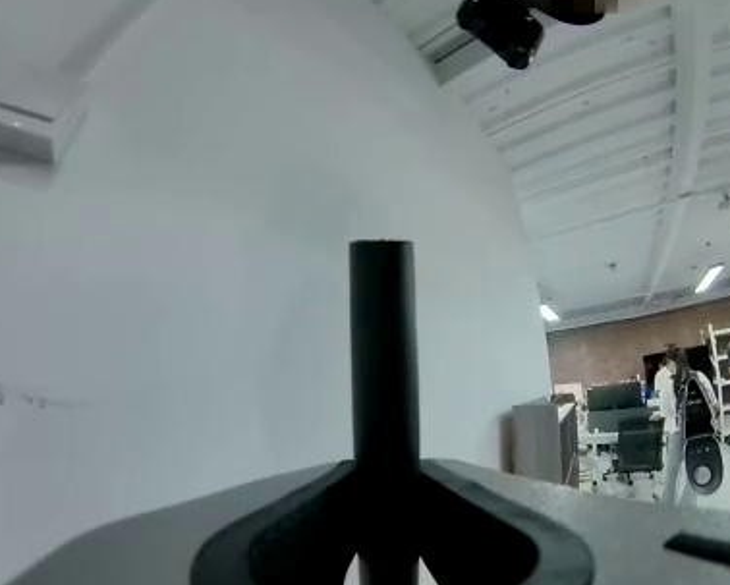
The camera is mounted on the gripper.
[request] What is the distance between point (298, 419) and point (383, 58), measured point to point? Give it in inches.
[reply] 43.1
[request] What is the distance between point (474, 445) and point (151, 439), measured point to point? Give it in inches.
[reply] 27.6
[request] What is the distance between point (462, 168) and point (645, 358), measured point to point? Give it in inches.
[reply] 294.5
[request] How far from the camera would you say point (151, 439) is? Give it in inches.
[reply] 8.9
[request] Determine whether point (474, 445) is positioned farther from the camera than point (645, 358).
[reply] No.
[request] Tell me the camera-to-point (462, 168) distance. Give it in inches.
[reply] 44.3
